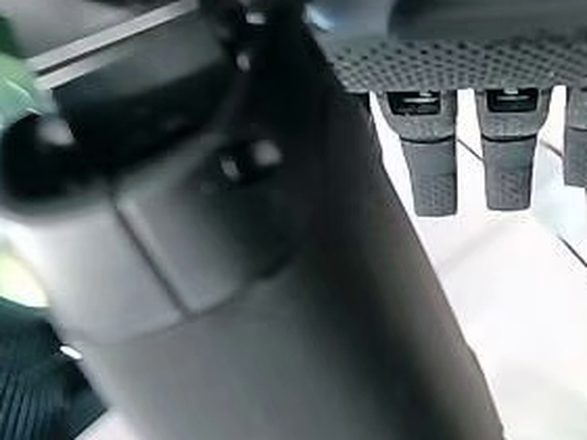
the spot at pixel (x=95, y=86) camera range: 5.8 cm
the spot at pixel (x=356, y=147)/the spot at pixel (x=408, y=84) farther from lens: the spot at pixel (x=408, y=84)
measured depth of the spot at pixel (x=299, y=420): 6.1 cm
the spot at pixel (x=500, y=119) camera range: 14.4 cm
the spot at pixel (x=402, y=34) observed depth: 6.8 cm
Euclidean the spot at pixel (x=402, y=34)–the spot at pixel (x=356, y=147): 1.5 cm
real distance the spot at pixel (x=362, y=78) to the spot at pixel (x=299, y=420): 5.6 cm
